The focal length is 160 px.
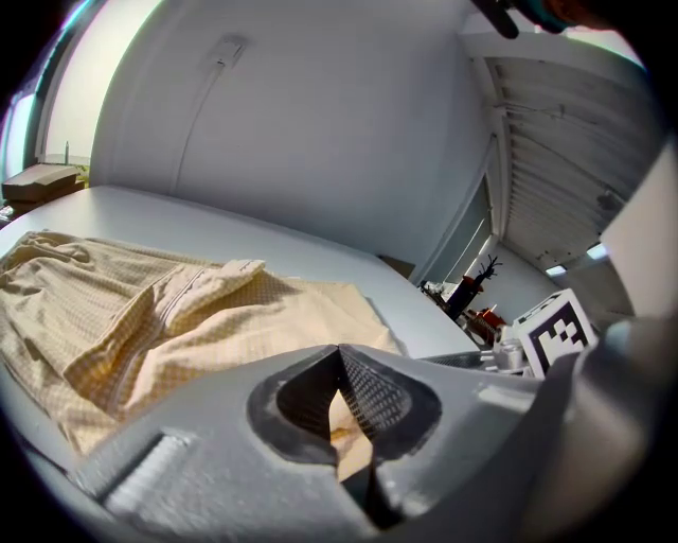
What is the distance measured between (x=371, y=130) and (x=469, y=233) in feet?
9.164

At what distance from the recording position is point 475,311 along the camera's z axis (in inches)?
153.55

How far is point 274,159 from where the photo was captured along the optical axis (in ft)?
1.556

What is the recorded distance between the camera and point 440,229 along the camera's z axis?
1317 millimetres

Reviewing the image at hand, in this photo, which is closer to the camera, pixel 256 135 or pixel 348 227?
pixel 256 135

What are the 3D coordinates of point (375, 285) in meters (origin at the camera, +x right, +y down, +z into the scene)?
(0.109, 0.051, 0.454)

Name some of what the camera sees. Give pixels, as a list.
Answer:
- pants (159, 309)

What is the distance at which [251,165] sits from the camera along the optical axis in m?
0.449

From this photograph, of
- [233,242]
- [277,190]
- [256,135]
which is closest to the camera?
[233,242]

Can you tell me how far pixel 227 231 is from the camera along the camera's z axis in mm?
335

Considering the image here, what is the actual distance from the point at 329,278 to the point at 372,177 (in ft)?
1.949

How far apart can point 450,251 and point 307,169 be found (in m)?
2.524

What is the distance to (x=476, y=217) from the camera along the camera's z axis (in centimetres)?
212.8

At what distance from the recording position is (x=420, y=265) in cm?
150.3

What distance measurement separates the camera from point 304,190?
1.933ft

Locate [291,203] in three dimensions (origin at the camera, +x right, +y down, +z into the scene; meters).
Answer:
(-0.182, -0.257, 0.592)

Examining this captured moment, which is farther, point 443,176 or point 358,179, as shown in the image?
point 443,176

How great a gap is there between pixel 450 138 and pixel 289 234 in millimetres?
1222
